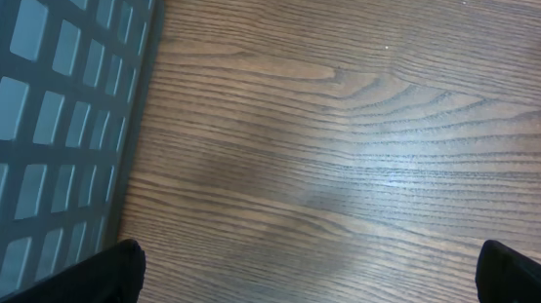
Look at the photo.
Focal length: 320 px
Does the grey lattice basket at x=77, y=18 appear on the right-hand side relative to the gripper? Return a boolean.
False
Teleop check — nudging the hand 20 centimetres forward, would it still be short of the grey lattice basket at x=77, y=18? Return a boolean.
False
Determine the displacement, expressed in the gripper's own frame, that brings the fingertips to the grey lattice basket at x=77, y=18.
Left 11.8 centimetres, then up 6.0 centimetres, then forward 10.4 centimetres
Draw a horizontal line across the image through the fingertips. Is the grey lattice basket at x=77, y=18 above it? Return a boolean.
True
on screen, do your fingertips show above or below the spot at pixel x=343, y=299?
Above
